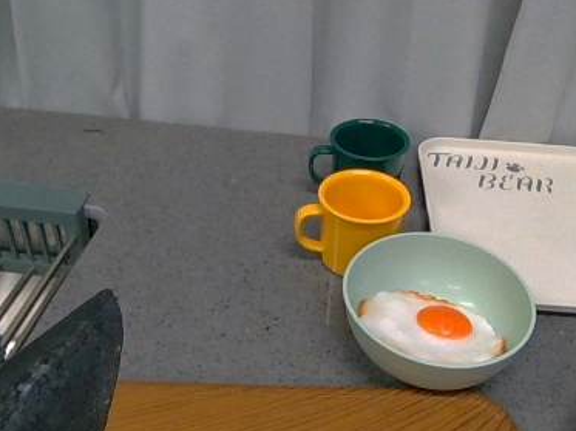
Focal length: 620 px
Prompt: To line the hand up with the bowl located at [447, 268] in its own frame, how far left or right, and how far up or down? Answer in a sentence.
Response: The in-plane displacement from the gripper axis to the bowl located at [447, 268] amounts to 91mm right and 219mm down.

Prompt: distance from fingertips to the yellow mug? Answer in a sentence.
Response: The yellow mug sits 431mm from the gripper's fingertips.

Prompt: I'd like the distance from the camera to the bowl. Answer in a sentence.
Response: From the lens, the bowl is about 480mm away.

